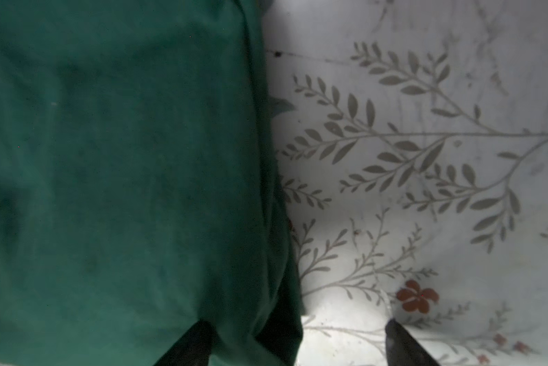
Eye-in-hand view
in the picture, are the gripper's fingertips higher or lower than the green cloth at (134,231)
lower

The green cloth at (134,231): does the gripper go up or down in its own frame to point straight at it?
up

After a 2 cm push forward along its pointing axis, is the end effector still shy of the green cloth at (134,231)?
no

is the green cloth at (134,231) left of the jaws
yes

